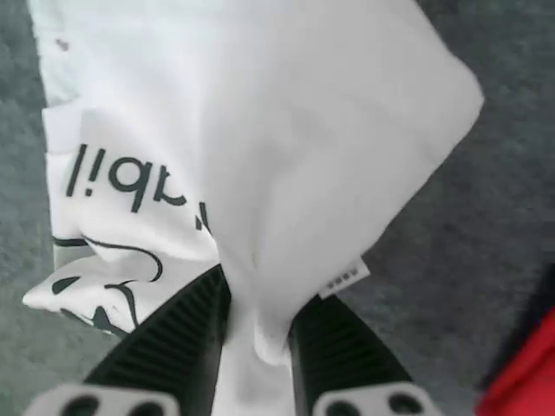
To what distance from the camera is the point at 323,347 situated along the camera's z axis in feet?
0.31

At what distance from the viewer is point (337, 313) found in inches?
4.21

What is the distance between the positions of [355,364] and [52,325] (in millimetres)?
203

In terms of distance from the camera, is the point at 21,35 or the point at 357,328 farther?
the point at 21,35

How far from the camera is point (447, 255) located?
19.3cm

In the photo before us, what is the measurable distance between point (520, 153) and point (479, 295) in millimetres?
74

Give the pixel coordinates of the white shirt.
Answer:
(286, 146)

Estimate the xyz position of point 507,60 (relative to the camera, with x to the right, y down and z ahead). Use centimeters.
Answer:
(9.3, -5.8, 15.8)

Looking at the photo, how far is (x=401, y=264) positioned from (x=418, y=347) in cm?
5.5

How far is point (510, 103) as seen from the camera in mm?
164

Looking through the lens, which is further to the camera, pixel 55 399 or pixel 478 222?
pixel 478 222

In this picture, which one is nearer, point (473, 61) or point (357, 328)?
point (357, 328)

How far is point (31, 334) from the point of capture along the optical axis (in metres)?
0.23

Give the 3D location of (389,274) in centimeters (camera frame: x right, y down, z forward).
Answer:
(5.8, 3.5, 19.9)

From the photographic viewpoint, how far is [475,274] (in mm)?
196

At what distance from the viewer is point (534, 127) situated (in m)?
0.17

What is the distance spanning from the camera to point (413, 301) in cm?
20.4
